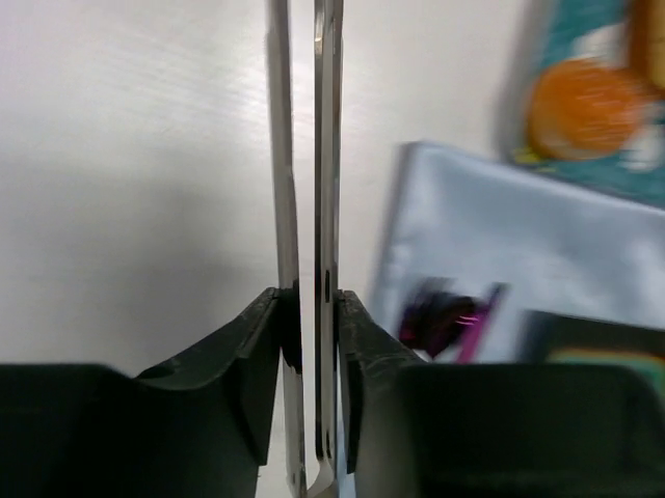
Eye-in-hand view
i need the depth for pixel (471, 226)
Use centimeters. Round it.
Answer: About 26 cm.
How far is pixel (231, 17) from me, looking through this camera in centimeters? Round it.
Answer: About 19 cm from the camera.
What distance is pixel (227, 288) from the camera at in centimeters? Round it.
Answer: That's 22 cm.
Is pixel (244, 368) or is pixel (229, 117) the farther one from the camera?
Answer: Pixel (229, 117) is more distant.
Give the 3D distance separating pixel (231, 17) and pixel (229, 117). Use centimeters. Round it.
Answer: Somewhere around 5 cm.
